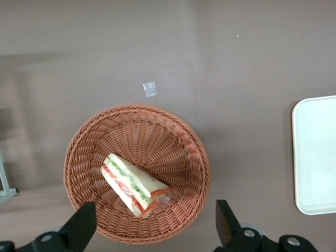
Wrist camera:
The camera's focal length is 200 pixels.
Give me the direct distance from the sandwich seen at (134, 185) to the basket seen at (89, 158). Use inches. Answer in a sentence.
The distance is about 5.7 in.

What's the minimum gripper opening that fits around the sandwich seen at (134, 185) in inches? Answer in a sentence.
I'd estimate 2.9 in.

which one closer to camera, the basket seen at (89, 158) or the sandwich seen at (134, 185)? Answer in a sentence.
The sandwich is closer.

